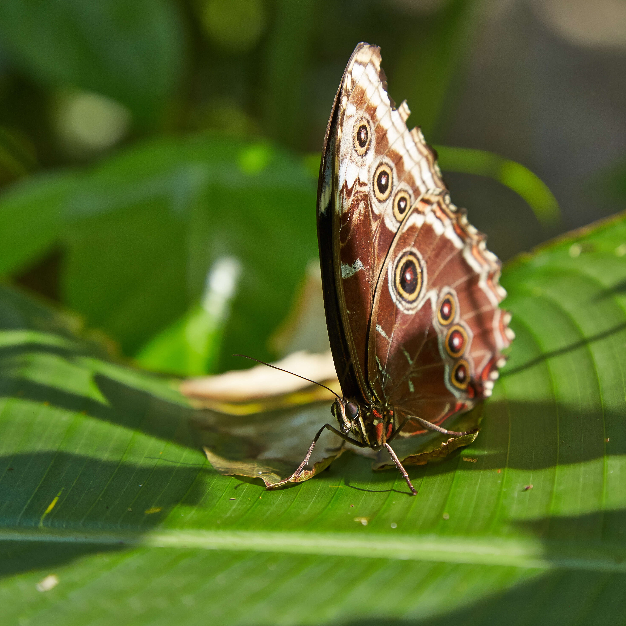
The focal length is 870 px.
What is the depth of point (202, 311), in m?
0.217
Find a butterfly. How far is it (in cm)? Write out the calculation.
Position in the image: (398, 275)
Opposite edges: (363, 43), (414, 494)
Size in the image = sqrt((414 - 363)**2 + (494 - 43)**2) = 454 px
Real size ~ 8.6 cm
Distance = focal length * real size / size in the image = 870 * 8.6 / 454 = 16.5 cm
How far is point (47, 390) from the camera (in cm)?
17.3
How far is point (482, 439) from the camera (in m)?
0.157
